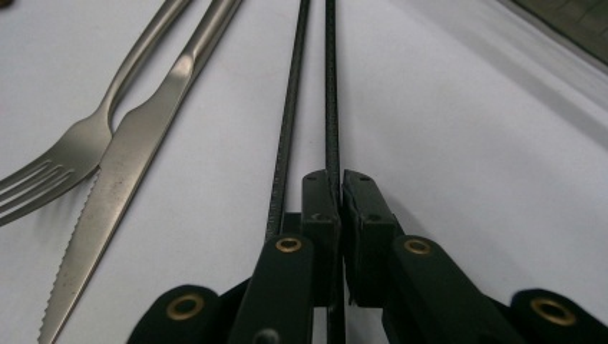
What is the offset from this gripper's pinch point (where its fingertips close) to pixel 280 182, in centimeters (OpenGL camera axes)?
(-1.8, 0.2, -0.9)

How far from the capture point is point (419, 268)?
2.42 inches

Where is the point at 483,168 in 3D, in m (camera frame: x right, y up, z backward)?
(0.069, 0.001, -0.120)

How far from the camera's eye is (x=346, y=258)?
8.3cm

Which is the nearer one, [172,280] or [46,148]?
[172,280]

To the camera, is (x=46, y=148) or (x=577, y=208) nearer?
(x=577, y=208)

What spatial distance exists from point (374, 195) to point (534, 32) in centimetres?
12.3

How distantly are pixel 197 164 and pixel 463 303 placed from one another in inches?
4.15

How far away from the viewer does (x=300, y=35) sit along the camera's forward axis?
14.4 centimetres

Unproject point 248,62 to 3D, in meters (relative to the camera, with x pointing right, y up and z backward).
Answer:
(-0.025, 0.050, -0.142)

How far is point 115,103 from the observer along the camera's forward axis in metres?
0.138

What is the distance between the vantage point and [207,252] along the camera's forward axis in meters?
0.115

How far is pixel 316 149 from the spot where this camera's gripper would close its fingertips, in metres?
0.018

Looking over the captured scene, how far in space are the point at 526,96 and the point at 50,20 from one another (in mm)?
228

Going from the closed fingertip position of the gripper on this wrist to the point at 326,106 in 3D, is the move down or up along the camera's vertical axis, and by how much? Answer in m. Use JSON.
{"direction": "up", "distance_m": 0.034}

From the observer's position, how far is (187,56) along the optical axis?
0.460 ft

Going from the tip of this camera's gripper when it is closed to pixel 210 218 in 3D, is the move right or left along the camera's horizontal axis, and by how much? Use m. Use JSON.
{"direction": "left", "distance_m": 0.045}

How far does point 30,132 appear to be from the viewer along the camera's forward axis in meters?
0.136

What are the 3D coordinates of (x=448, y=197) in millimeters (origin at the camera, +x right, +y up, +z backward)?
(54, -9, -117)

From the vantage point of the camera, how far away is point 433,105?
130mm

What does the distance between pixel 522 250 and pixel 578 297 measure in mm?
21

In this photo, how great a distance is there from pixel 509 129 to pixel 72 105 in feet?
0.616

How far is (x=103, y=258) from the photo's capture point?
0.116 metres

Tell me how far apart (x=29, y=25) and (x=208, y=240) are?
14.9 cm

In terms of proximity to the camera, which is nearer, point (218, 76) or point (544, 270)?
point (544, 270)
